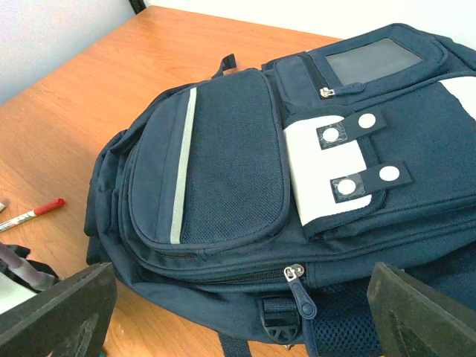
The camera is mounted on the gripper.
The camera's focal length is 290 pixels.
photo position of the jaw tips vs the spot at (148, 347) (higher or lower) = higher
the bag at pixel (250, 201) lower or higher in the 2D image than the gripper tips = higher
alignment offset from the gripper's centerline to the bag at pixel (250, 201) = right by 0.6 cm and down by 5.7 cm
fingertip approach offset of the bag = 14.9 cm
